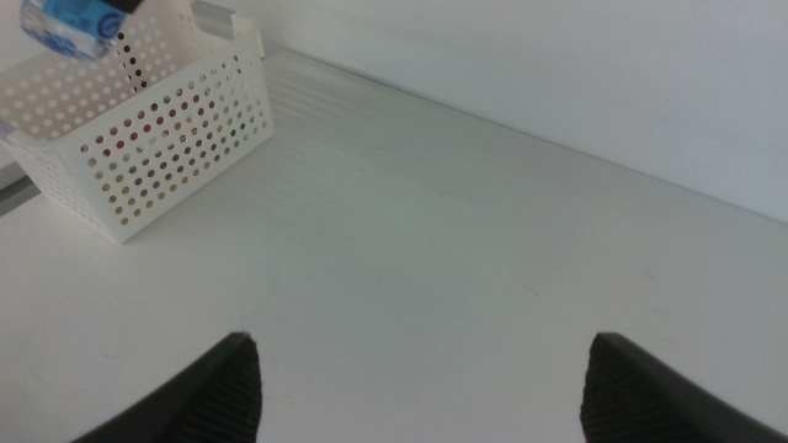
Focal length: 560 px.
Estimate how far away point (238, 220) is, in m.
0.613
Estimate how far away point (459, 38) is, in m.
0.664
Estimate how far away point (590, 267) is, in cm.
52.6
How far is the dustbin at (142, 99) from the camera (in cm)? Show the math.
Physical span ≈ 28.4 cm
Endpoints: (31, 178), (251, 23)
Apparent span = √((251 − 31)² + (178 − 23)²) = 269 px
Depth = focal length × physical span / apparent span = 560 × 28.4 / 269 = 59.1 cm
